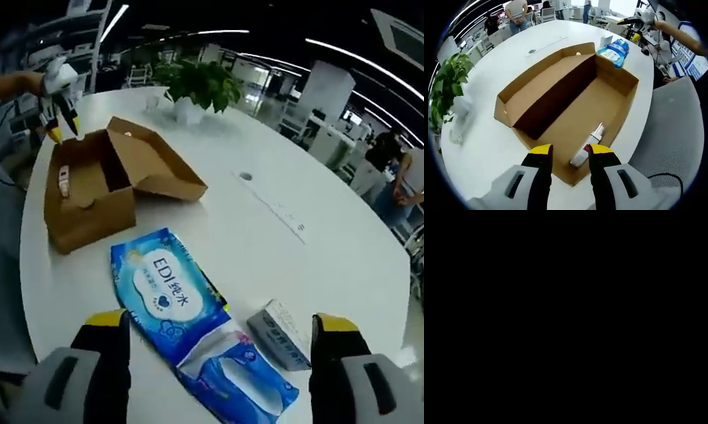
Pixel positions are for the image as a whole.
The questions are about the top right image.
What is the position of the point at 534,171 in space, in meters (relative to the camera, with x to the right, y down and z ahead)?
(-0.028, 0.052, 0.053)

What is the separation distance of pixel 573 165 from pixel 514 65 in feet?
1.511

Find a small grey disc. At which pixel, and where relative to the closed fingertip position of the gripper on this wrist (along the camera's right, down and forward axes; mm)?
(532,52), offset (-201, -324, 274)

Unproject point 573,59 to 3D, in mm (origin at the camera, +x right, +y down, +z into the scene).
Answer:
(7, -140, 268)

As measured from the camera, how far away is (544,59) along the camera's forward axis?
0.972ft

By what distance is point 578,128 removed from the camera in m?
0.233

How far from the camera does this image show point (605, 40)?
0.387 meters

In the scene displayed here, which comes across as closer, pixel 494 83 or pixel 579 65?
pixel 579 65

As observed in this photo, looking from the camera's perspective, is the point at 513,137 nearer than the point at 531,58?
Yes

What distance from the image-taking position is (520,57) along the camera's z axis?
15.04 inches

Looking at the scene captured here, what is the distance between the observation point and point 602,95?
27.7 centimetres

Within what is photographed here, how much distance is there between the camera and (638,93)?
11.39 inches

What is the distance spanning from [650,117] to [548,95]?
37.3 cm

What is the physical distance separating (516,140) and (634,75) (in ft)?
1.700

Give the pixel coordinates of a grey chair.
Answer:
(673, 130)

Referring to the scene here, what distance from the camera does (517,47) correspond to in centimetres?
44.3

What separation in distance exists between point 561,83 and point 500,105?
172 mm

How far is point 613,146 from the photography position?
21.1cm

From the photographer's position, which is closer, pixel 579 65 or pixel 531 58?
pixel 579 65
